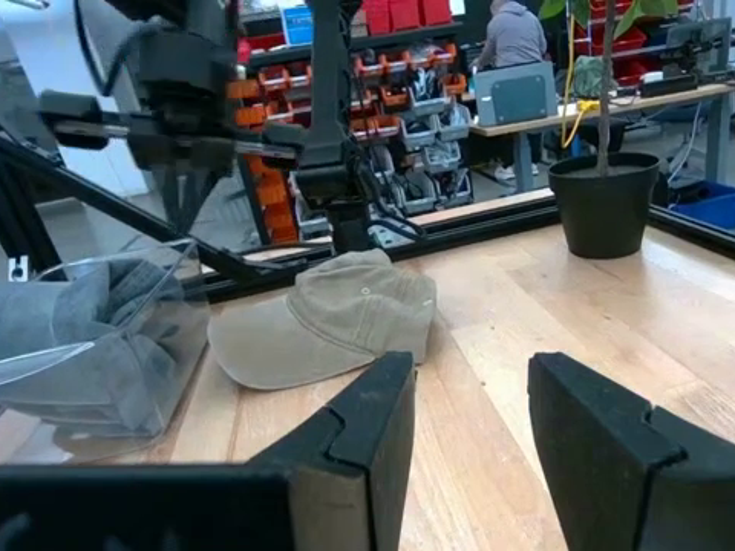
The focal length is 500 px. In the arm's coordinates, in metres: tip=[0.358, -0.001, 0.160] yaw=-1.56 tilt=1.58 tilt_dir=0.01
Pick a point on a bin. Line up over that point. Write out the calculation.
Bin: pixel (25, 361)
Where the gripper would land: below the picture
Error right in the picture ≈ -0.289 m
Error up in the picture ≈ 0.186 m
Picture right, in the arm's axes = (cos(yaw), sin(yaw)) = (cos(-1.56), sin(-1.56)) = (0.011, -1.000)
Picture up, in the arm's axes = (-sin(yaw), cos(yaw)) = (1.000, 0.011)
Move = error right · picture right + error up · picture up = -0.289 · (0.011, -1.000) + 0.186 · (1.000, 0.011) = (0.183, 0.291) m
Target = tip + move = (0.358, -0.001) + (0.183, 0.291) = (0.541, 0.290) m
Distance to move = √(0.183² + 0.291²) = 0.344 m
Already lined up (within 0.02 m)? 0.344 ≥ 0.02, so no
